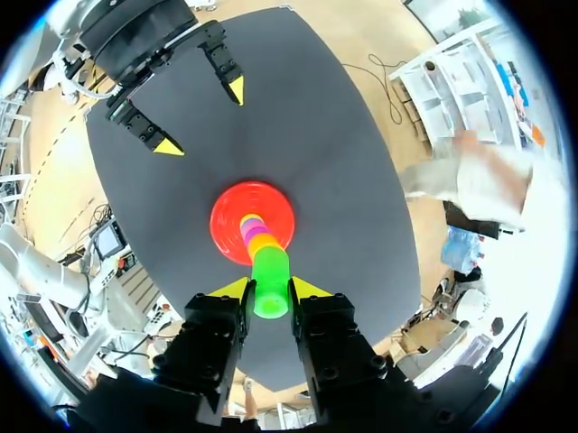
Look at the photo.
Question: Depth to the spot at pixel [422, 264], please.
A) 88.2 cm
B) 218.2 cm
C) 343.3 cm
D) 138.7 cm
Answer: D

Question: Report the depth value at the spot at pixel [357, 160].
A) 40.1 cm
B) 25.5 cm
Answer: A

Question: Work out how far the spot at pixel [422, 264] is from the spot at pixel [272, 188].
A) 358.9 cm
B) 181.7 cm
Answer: B

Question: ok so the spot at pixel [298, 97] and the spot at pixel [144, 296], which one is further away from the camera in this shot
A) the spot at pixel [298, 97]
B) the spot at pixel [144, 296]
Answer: B

